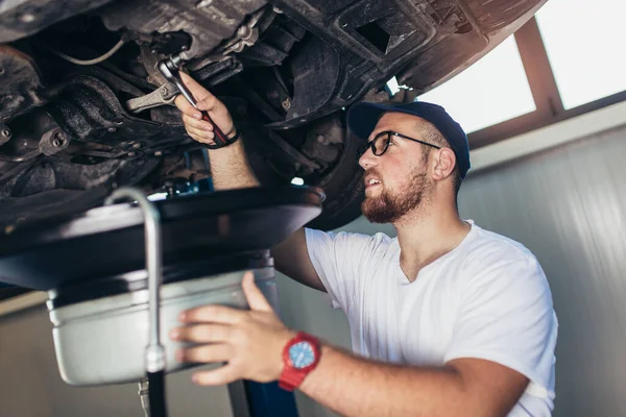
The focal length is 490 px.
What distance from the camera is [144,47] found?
3.14 ft

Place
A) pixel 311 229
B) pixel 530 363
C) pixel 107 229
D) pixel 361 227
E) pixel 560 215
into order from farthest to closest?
1. pixel 361 227
2. pixel 560 215
3. pixel 311 229
4. pixel 530 363
5. pixel 107 229

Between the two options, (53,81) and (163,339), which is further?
(53,81)

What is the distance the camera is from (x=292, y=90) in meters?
1.35

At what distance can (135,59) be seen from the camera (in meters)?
1.08

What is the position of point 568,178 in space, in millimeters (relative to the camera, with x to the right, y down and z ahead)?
(913, -106, 1738)

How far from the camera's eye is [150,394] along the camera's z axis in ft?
1.63

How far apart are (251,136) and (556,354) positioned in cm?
125

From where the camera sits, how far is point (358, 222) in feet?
6.72

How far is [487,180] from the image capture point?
1.87 meters

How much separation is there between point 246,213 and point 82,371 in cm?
31

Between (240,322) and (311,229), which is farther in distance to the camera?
(311,229)

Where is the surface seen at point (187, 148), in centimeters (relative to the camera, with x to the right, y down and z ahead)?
(-38, -18, 146)

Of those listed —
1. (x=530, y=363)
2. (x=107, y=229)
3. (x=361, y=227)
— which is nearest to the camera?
(x=107, y=229)

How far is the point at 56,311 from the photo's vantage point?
0.69m

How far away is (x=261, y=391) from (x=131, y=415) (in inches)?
67.9

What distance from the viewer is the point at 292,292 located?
2.09 metres

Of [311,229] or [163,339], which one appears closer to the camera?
[163,339]

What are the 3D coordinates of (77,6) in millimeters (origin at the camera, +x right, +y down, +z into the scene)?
(-305, -262, 630)

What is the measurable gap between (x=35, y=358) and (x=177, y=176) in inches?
70.3

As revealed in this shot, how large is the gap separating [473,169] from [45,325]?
2.34 m

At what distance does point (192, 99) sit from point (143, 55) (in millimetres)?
135

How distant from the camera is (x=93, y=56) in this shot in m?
1.02
